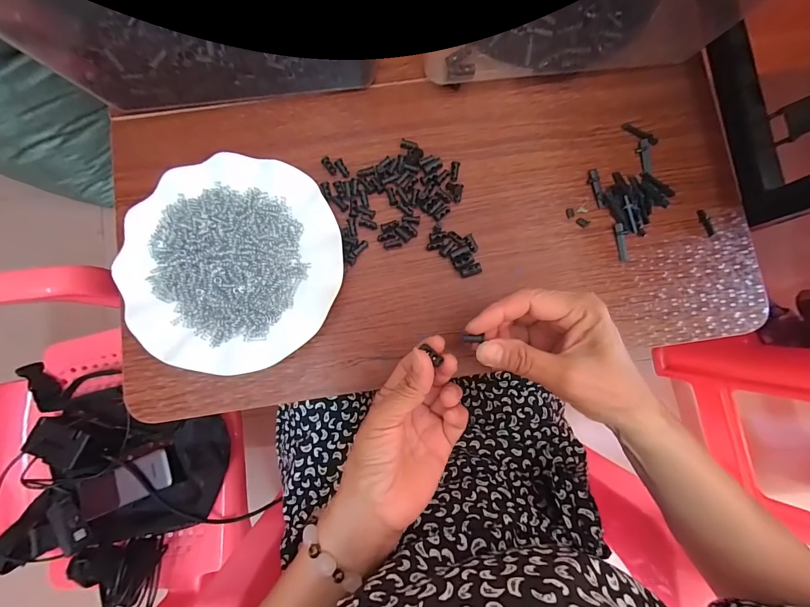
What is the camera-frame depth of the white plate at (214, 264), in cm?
30.6
